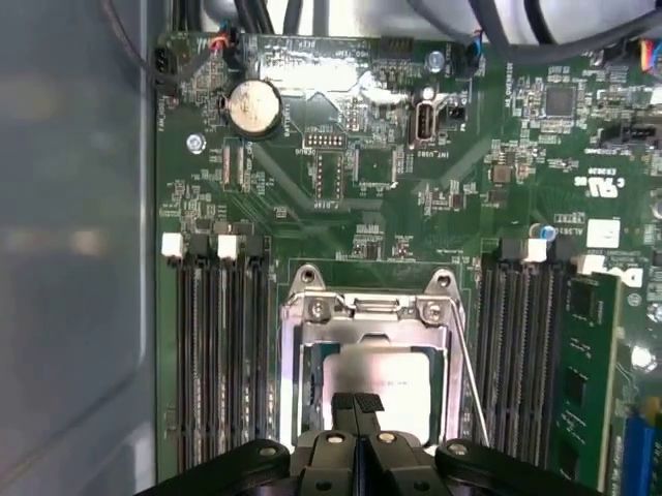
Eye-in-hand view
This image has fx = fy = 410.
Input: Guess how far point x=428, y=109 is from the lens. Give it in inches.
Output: Somewhere near 6.1 inches.
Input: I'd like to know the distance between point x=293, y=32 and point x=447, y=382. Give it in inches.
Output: About 6.4 inches, straight-line.
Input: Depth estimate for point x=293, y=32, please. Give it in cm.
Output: 17.5 centimetres, roughly.
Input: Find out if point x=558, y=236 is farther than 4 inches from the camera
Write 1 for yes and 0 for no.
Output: 1
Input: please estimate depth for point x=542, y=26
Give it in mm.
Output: 167 millimetres.
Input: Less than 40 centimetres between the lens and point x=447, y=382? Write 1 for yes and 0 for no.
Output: 1
